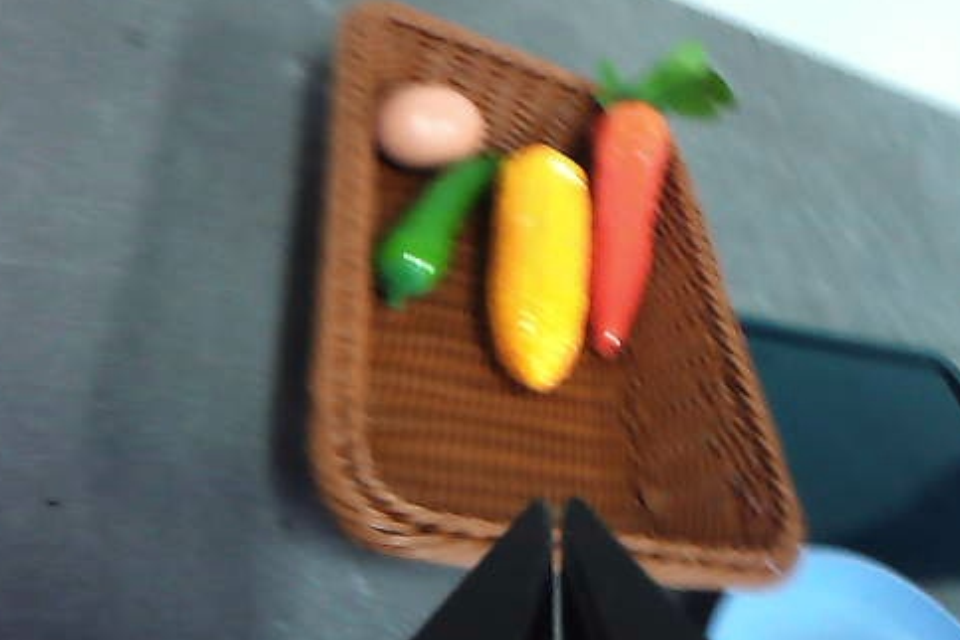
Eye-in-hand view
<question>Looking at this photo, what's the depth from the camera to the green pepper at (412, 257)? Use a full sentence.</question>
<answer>The green pepper at (412, 257) appears at a camera distance of 15.0 inches.</answer>
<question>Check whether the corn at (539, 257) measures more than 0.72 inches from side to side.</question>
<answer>yes</answer>
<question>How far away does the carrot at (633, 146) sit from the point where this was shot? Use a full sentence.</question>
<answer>Along the camera's viewing axis, the carrot at (633, 146) is 18.5 inches out.</answer>
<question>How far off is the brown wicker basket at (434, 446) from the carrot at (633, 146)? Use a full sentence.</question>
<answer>The distance separating the carrot at (633, 146) and the brown wicker basket at (434, 446) is roughly 7.8 inches.</answer>
